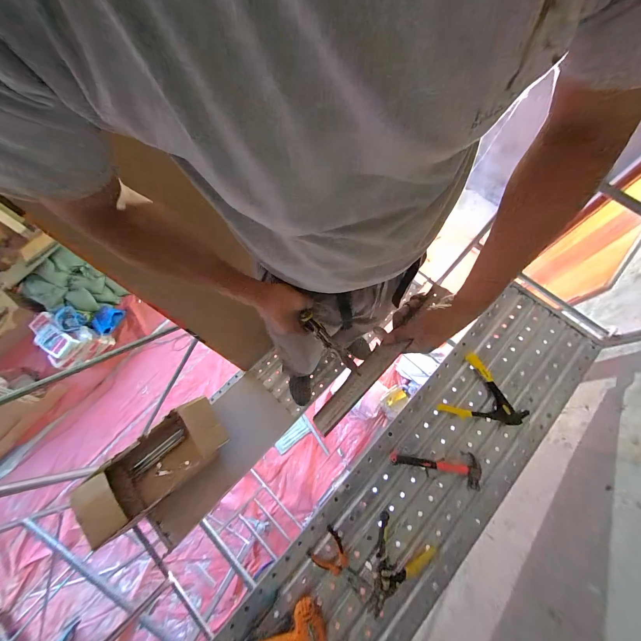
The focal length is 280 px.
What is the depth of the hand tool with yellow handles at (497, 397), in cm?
91.3
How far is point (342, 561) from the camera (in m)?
0.78
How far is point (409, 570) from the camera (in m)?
0.76
